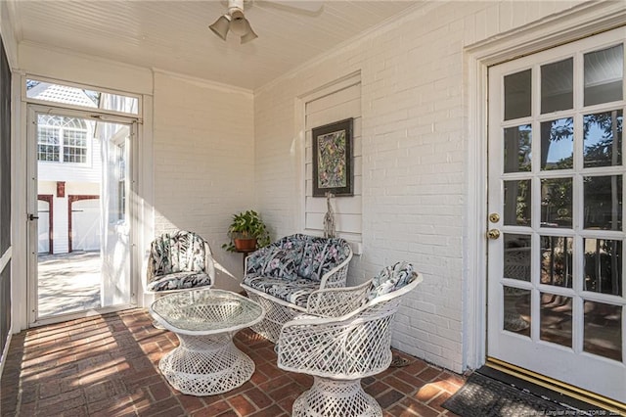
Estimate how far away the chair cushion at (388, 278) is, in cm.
179.8
